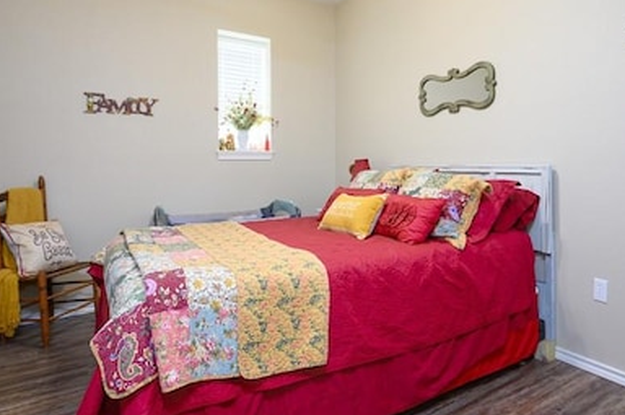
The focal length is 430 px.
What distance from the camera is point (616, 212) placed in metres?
2.07

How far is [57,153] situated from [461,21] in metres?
3.27

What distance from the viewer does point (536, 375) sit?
90.6 inches

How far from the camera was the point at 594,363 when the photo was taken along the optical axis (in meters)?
2.25

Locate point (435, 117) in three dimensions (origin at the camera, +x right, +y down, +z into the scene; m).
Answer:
(1.00, -0.73, 3.30)

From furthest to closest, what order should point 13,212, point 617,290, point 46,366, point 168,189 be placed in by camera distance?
1. point 168,189
2. point 13,212
3. point 46,366
4. point 617,290

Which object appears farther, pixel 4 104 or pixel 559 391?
pixel 4 104

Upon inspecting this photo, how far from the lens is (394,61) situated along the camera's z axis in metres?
3.74

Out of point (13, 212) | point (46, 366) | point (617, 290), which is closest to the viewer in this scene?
point (617, 290)

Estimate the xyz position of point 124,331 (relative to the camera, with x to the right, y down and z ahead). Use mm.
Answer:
(-557, 369, 1503)

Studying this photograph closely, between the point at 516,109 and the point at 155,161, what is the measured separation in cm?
302

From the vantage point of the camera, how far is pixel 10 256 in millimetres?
3307

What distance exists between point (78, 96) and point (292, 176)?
193 cm

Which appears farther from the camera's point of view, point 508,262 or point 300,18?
point 300,18

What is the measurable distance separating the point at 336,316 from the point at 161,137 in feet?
9.27

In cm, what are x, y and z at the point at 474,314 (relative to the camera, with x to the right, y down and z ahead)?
(83, 54, 213)

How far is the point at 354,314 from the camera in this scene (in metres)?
1.83

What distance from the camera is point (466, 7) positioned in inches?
114

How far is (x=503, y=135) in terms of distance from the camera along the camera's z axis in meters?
2.69

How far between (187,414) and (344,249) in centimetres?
91

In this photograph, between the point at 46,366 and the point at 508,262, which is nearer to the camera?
the point at 508,262

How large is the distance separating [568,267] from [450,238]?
78cm

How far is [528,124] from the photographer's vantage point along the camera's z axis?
8.25 ft
